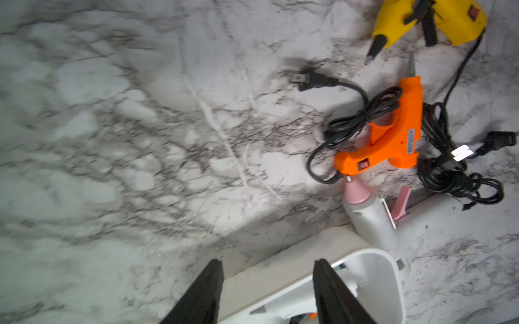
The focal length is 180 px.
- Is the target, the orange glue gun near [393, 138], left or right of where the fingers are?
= right
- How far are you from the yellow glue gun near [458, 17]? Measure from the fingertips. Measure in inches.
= 11.9
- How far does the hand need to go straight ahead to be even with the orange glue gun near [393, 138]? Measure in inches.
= 5.3
